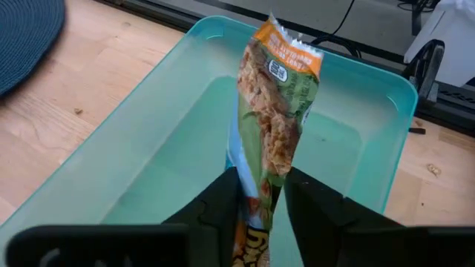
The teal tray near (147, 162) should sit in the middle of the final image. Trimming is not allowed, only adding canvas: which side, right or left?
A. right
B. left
B
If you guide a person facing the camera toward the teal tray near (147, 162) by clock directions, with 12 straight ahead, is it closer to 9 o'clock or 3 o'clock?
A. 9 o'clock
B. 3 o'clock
B
